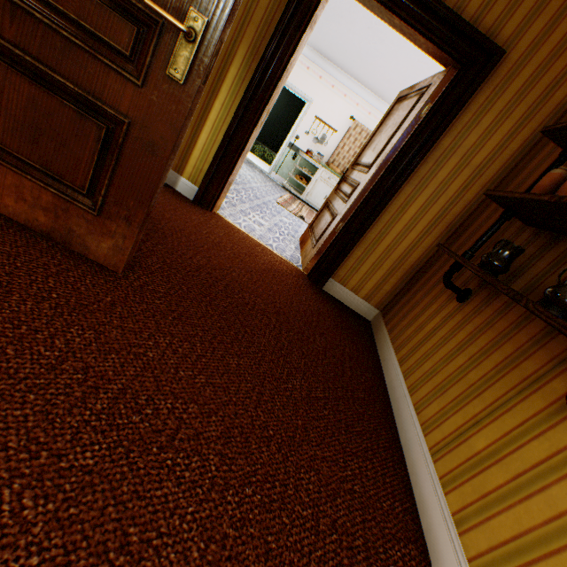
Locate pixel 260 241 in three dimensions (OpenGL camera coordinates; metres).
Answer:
(-0.26, 0.48, -3.26)

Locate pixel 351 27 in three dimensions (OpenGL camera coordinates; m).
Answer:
(1.21, 4.58, -5.06)

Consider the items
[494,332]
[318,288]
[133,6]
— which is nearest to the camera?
[133,6]

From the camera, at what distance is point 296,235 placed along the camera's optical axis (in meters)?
4.48

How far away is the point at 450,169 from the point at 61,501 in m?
3.20

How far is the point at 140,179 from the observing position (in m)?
1.31

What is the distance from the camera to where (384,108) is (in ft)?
24.6

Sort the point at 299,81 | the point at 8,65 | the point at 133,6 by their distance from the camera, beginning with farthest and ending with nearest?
the point at 299,81 > the point at 8,65 > the point at 133,6

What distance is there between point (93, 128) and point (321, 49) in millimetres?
7793

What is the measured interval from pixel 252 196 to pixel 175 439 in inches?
175

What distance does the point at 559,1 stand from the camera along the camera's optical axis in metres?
2.08

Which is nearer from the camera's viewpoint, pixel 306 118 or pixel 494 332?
pixel 494 332

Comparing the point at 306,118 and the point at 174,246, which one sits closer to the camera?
the point at 174,246

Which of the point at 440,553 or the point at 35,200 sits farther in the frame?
the point at 35,200

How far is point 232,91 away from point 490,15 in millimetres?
2128

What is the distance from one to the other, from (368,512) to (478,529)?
16.4 inches

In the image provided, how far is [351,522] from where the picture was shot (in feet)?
3.72

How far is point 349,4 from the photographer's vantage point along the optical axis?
448 centimetres

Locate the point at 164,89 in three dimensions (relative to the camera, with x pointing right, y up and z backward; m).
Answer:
(-0.49, 0.79, -1.16)

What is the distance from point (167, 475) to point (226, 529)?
245 mm

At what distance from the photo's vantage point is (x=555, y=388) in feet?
3.86

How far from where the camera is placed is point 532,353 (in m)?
1.35

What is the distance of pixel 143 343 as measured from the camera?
1.25m
